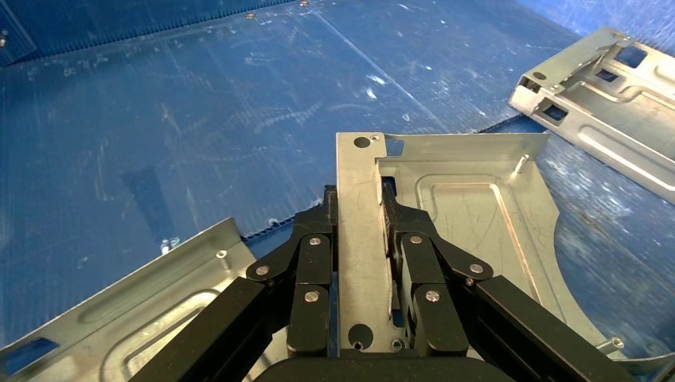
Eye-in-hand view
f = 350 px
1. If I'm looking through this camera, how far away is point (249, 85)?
roughly 24.3 centimeters
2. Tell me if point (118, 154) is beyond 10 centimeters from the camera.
yes
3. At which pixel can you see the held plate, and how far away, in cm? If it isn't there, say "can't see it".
(445, 214), 18.3 centimeters
